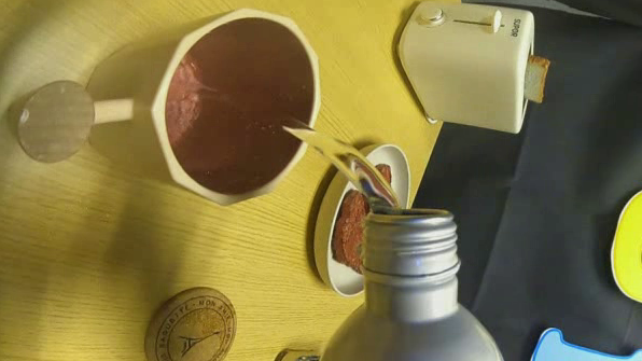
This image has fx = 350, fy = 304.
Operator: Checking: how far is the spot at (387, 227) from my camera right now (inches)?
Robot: 3.6
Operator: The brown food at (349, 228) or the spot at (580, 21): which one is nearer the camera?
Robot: brown food at (349, 228)
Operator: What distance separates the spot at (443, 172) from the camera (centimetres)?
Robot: 70.9
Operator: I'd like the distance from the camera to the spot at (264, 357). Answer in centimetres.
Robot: 32.2
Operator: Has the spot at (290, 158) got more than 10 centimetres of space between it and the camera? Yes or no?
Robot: Yes
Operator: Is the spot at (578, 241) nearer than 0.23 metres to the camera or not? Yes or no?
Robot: No
